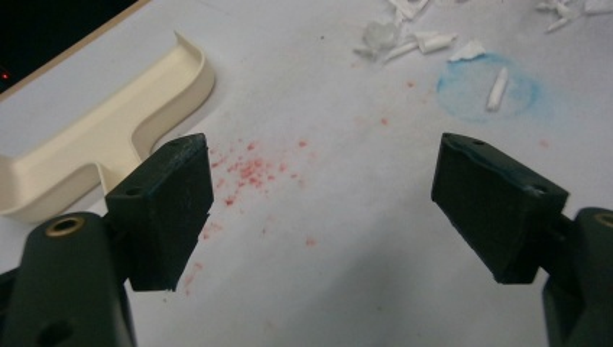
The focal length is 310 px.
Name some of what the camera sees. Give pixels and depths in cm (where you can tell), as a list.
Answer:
- dustpan (109,138): 23.7 cm
- blue ring stain (487,90)

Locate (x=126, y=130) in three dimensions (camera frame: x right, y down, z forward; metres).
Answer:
(-0.136, -0.032, 0.235)

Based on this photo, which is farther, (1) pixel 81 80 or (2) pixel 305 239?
(1) pixel 81 80

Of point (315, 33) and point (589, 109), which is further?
point (315, 33)

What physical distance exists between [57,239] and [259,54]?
0.670 ft

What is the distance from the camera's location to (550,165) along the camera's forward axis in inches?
5.07

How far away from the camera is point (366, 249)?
13.3cm

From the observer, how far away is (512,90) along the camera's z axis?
6.06 inches

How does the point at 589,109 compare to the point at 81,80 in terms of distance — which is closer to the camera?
the point at 589,109

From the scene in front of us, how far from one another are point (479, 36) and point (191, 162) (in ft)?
0.580

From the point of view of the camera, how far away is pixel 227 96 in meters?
0.222

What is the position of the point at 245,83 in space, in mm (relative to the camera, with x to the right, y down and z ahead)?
(-44, -65, 225)

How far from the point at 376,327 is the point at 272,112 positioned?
135 mm

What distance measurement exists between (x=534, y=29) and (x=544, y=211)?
154 millimetres

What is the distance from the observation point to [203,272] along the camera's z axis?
150 millimetres

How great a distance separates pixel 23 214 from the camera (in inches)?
7.68

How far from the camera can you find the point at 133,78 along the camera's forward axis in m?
0.273

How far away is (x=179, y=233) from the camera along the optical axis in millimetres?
84
